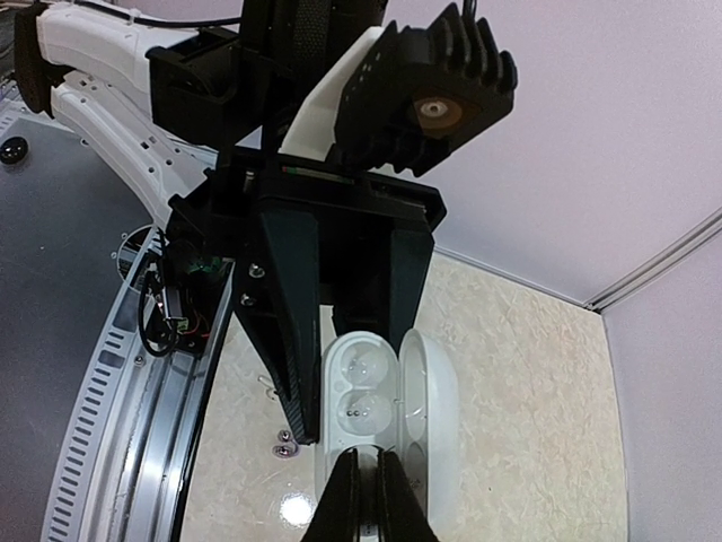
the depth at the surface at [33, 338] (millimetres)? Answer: 309
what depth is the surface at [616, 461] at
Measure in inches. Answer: 20.9
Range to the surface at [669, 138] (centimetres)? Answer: 41.6
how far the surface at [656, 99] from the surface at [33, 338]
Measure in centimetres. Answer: 81.4
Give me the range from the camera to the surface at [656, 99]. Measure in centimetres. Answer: 37.7
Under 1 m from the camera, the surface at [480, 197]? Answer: yes
